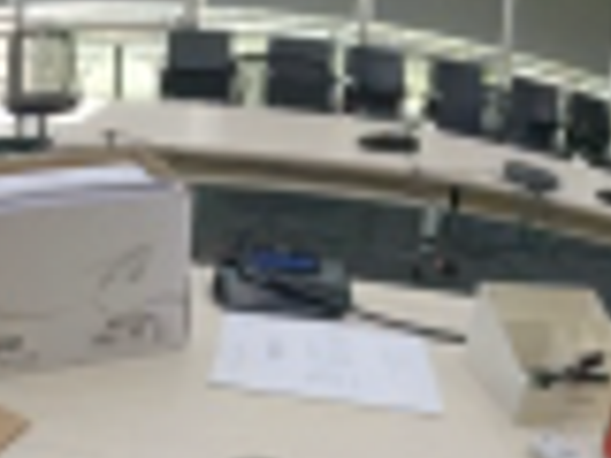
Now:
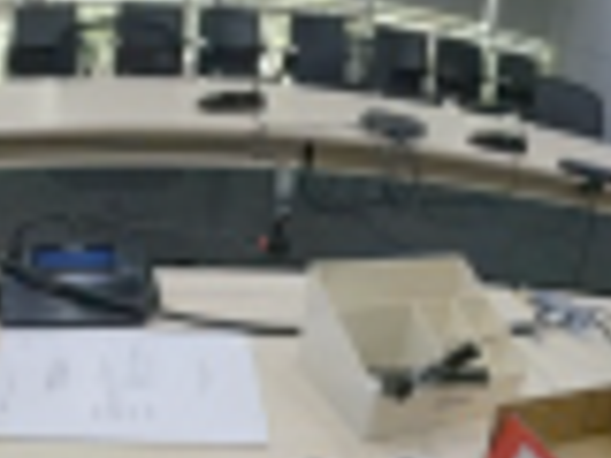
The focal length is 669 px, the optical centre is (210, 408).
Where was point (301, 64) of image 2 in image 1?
[443, 110]
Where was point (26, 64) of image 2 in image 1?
[181, 87]
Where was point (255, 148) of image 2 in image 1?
[409, 188]
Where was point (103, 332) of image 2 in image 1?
[308, 321]
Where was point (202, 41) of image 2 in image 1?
[348, 80]
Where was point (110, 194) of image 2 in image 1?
[272, 217]
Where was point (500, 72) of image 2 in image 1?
out of view
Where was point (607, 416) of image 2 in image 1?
out of view
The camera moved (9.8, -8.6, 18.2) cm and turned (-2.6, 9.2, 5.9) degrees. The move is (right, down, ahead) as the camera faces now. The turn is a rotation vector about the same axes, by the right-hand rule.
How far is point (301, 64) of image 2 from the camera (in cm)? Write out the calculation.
In image 1: (443, 110)
Lens distortion: too large to triangulate
Depth by eye ≈ 443.4 cm
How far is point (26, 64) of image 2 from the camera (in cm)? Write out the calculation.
In image 1: (181, 87)
Lens distortion: too large to triangulate
Depth by eye ≈ 422.6 cm
